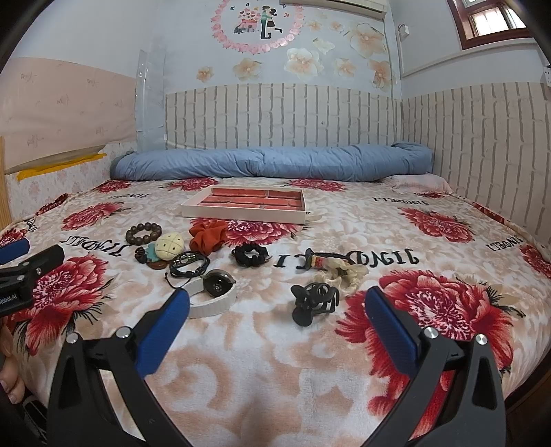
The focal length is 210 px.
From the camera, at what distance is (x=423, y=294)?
0.771ft

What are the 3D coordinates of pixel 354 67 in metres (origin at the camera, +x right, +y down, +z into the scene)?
(0.581, -1.177, 1.169)

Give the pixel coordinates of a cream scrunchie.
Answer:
(341, 275)

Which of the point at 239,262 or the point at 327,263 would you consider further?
the point at 239,262

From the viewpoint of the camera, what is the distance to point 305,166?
1.05m

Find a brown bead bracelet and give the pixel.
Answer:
[144, 232]

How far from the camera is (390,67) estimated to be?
1135mm

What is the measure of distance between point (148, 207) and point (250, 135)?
1.01 meters

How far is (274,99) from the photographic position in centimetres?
129.6

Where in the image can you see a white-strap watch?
(215, 293)

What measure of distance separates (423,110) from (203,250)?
1522 mm

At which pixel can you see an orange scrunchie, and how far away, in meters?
(208,237), 0.337 meters

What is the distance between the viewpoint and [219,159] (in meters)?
1.06

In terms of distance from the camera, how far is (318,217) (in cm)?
55.8

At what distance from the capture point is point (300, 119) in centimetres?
135.0

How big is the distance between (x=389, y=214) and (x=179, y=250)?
0.58 meters

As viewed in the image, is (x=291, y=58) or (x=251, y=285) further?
(x=291, y=58)

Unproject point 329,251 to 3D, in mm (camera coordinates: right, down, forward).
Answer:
(101, 49, 395)

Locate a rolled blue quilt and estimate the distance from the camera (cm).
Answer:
[272, 163], 105.3 cm

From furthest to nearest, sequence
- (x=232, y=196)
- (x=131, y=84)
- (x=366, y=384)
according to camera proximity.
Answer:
(x=131, y=84) → (x=232, y=196) → (x=366, y=384)

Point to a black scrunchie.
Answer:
[250, 255]

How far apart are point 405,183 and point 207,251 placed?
100.1 centimetres

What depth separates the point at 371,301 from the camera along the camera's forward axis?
0.10 meters
